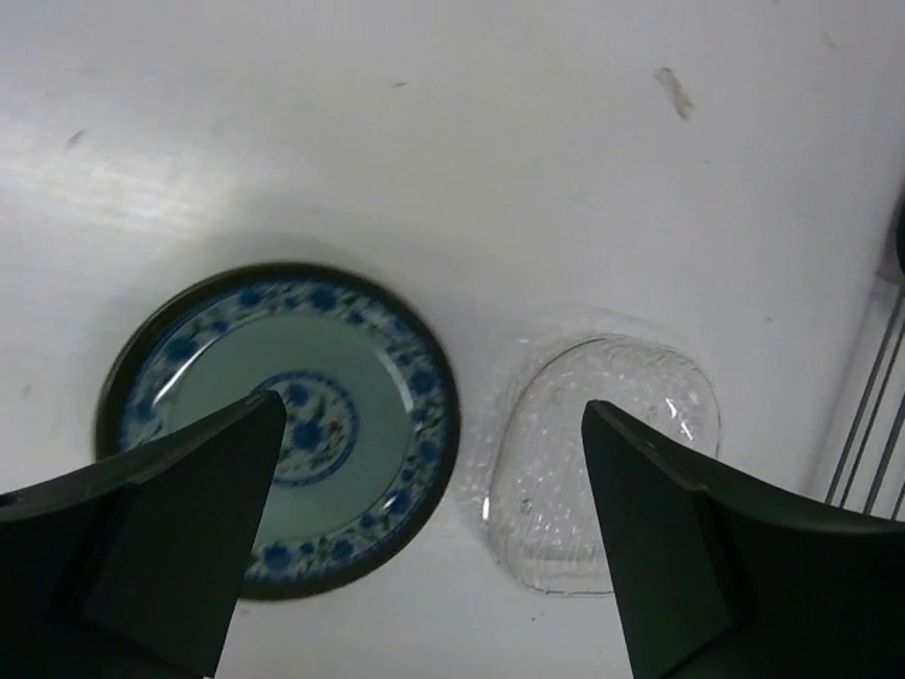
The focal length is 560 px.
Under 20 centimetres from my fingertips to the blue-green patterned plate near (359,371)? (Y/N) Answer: Y.
